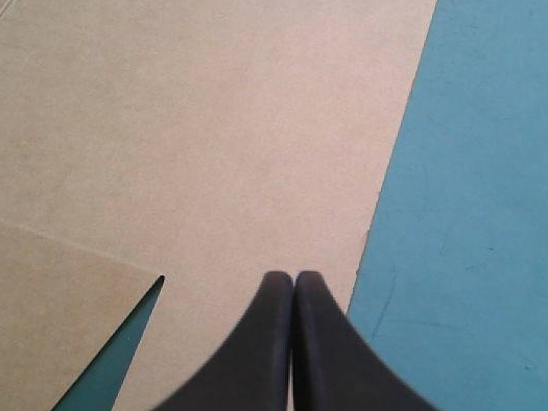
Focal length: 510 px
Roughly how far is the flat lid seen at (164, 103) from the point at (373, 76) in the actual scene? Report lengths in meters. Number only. 0.137
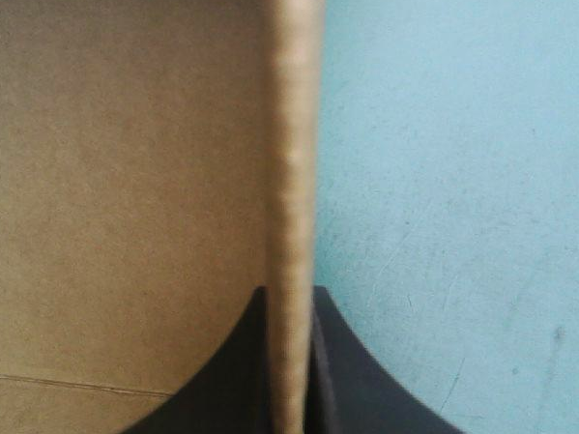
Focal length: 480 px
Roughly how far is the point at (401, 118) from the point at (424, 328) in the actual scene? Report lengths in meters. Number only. 0.156
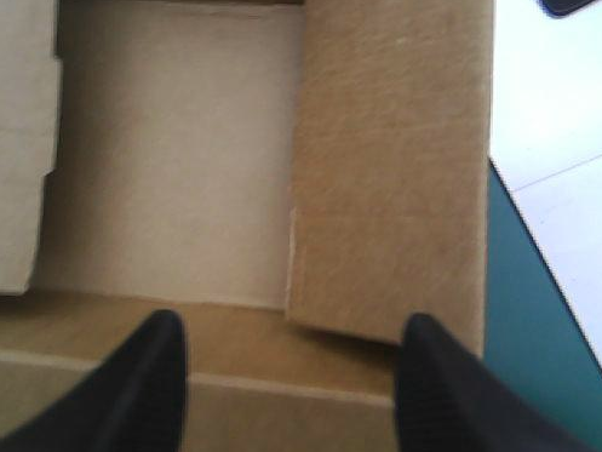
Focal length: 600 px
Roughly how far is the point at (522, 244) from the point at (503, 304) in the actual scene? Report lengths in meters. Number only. 0.032
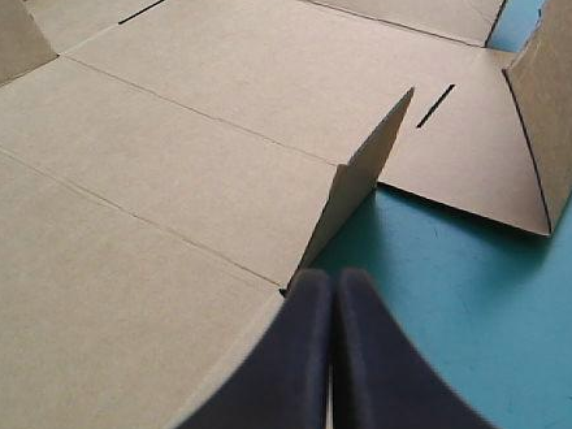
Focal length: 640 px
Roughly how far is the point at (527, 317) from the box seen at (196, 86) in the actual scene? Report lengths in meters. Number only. 0.271
